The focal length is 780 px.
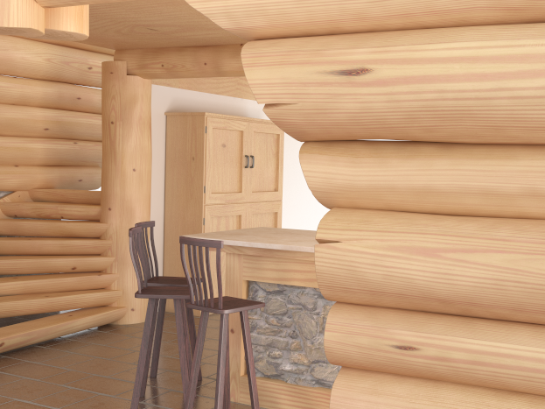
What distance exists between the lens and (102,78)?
28.9 ft

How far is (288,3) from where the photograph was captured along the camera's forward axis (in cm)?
375

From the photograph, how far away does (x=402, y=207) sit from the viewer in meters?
3.58

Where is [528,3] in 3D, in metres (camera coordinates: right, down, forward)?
(1.07, -0.84, 3.18)

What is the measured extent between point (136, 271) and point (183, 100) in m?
4.36

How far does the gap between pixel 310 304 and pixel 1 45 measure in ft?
17.0

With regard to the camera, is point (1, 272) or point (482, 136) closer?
point (482, 136)

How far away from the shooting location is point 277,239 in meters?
5.92

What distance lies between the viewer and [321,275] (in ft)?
12.0

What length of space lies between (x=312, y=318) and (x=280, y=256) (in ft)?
1.68

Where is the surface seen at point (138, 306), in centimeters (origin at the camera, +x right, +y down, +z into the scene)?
(-150, 115, 886)

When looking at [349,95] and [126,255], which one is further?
[126,255]

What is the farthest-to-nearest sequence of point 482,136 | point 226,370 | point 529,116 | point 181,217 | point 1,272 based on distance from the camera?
point 181,217 → point 1,272 → point 226,370 → point 482,136 → point 529,116

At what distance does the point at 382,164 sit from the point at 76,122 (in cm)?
695

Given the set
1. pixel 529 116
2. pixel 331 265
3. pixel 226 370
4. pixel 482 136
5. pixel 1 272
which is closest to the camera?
pixel 529 116

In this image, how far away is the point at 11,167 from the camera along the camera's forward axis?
9.11 meters

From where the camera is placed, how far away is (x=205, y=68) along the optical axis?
8.14 m

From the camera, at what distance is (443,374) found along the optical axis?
3.39m

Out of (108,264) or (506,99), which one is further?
(108,264)

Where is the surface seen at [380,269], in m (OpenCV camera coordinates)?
(0.48, 0.29, 3.46)

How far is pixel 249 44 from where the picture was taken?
12.8 feet

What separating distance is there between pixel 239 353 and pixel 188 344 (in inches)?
16.0

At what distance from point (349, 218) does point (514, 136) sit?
0.85 meters
